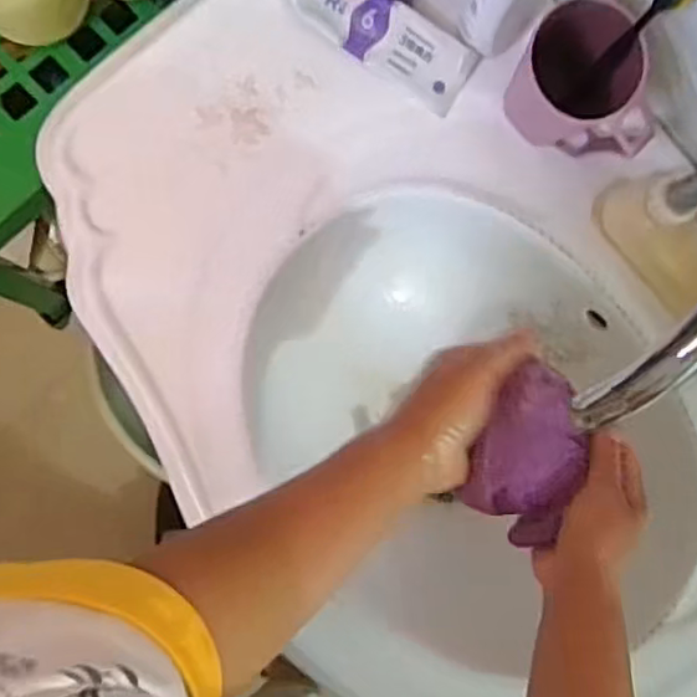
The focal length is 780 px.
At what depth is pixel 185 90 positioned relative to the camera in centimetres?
59.1

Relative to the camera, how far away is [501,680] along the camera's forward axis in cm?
55.8

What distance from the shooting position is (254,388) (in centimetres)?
61.7

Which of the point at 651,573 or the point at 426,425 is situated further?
the point at 651,573

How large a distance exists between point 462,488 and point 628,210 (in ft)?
0.861

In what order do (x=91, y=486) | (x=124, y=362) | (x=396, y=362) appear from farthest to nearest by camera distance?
(x=91, y=486)
(x=396, y=362)
(x=124, y=362)

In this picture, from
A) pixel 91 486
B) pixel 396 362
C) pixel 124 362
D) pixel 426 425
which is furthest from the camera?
pixel 91 486

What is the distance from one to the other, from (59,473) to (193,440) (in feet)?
2.575

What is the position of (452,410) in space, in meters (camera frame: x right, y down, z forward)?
(0.063, 0.038, 0.468)

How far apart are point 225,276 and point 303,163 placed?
4.09 inches

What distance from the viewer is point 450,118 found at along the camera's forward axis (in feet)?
2.019

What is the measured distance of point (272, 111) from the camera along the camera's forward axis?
60.0 centimetres

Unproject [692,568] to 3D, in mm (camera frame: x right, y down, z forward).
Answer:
(275, 176, 597)

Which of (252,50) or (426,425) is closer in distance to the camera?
(426,425)

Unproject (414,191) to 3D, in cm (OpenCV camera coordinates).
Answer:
(5.1, -11.9, 60.4)

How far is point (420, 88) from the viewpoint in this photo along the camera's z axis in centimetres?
60.8

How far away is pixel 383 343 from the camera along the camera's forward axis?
2.190 ft

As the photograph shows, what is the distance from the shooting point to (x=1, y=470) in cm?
129.6

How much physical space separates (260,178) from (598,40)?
0.258 metres

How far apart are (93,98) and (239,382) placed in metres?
0.224

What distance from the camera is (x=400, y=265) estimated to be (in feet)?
2.089

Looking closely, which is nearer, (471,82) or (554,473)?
(554,473)

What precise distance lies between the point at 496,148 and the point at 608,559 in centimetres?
32.7
